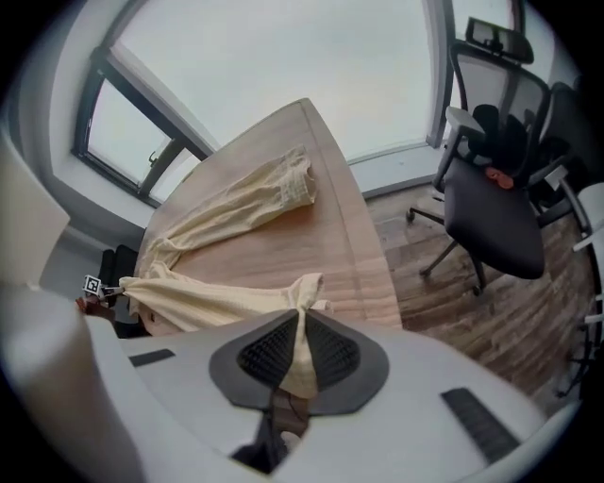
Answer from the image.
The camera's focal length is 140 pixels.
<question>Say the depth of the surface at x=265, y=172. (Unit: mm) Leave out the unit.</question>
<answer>268</answer>
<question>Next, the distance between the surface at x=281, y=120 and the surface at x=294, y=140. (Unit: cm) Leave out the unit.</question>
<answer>18.7</answer>
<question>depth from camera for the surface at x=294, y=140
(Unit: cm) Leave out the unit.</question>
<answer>28.4</answer>
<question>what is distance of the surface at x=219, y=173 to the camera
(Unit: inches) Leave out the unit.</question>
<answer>15.7</answer>
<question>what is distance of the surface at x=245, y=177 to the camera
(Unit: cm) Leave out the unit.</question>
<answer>28.8</answer>
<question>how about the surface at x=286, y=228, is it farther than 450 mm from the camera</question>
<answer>no</answer>
